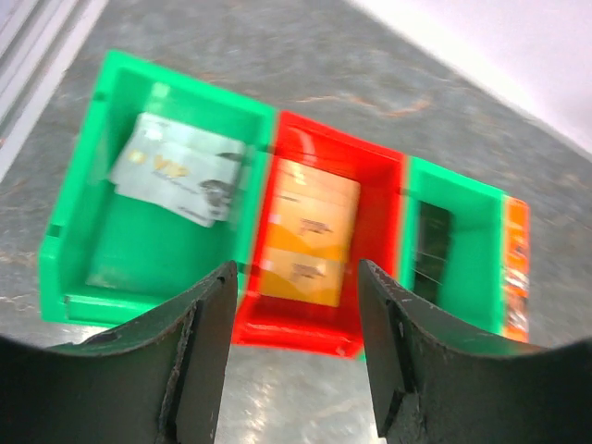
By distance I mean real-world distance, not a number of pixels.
[INFO] the point at (400, 79)–the point at (204, 38) distance: 23.3 centimetres
[INFO] camera-to-point at (204, 38) distance: 35.1 centimetres
[INFO] depth to the point at (192, 207): 29.9 centimetres
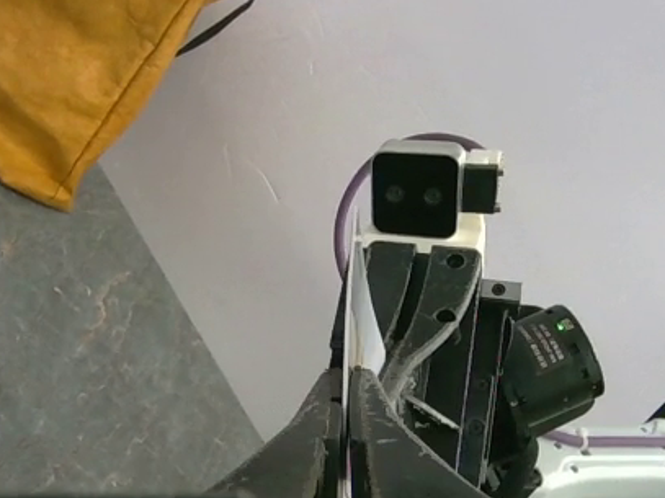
[INFO] the point at (559, 299)–the point at (451, 115) distance: 26.6 centimetres
[INFO] camera-to-point at (234, 36) distance: 84.1 centimetres
[INFO] depth to the point at (451, 115): 80.3 centimetres
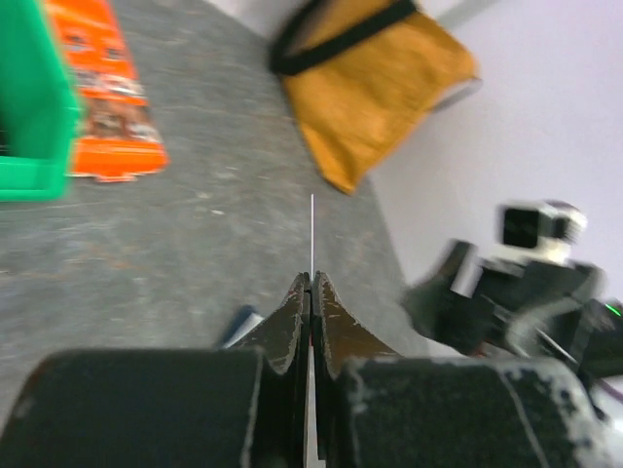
[INFO] the point at (115, 275)–the point at (149, 93) distance: 21.2 centimetres
[INFO] camera-to-point at (115, 275) distance: 30.4 centimetres
[INFO] depth to the point at (299, 354): 7.8 centimetres
